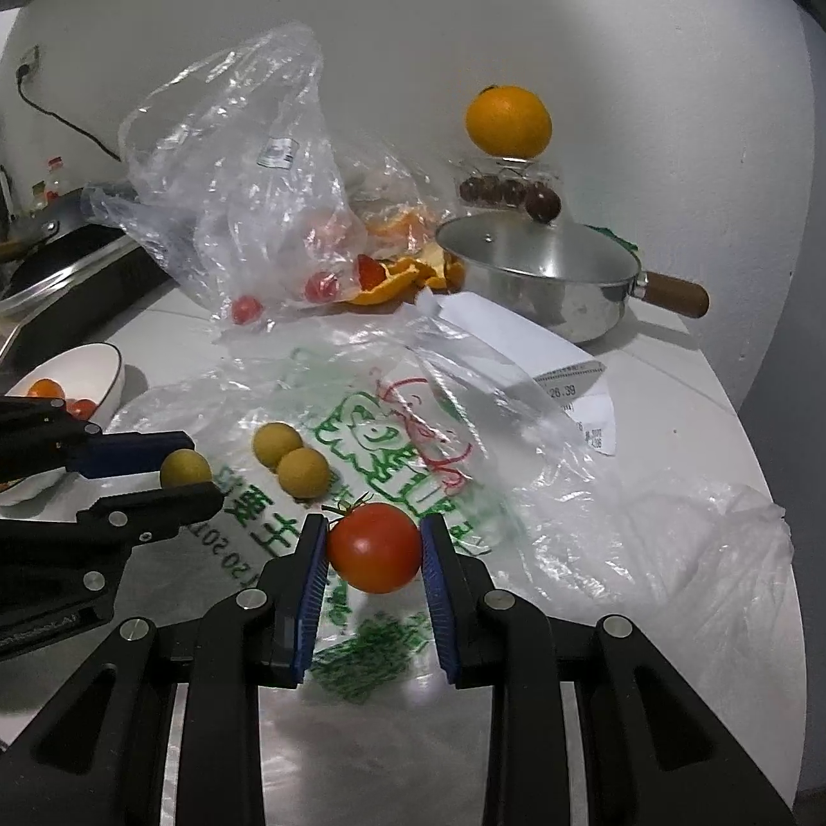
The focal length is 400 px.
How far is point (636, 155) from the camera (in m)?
0.355
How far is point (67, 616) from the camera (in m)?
0.074
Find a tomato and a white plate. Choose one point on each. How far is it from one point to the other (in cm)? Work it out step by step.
Tomato: at (377, 544), depth ≈ 10.7 cm
White plate: at (90, 373), depth ≈ 28.5 cm
Gap across the image ≈ 26.2 cm
Depth gap = 28.5 - 10.7 = 17.8 cm
Distance = √(gap across the image² + depth gap²) = √(26.2² + 17.8²) = 31.7 cm
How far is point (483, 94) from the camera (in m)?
0.310
